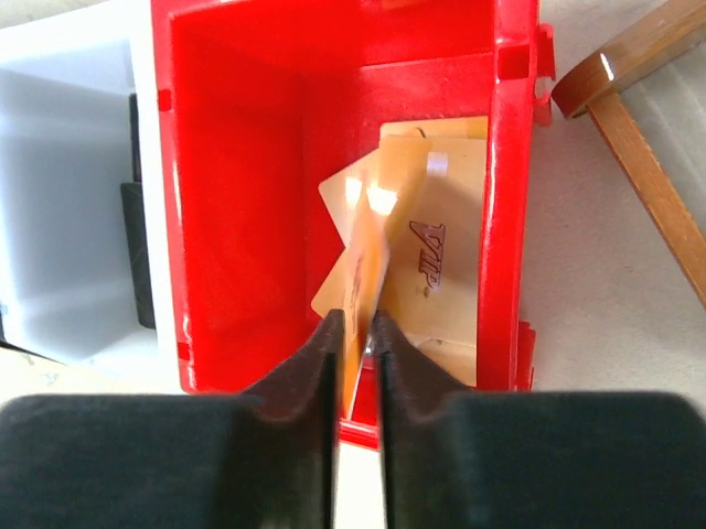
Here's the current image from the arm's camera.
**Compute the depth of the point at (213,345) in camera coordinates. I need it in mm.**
roughly 169 mm

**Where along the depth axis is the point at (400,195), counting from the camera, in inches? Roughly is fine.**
roughly 7 in

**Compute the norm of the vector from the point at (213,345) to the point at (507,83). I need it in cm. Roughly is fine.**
roughly 14 cm

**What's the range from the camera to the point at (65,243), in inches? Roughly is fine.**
roughly 9 in

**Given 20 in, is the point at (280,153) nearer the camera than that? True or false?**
true

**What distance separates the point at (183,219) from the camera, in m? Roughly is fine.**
roughly 0.15 m

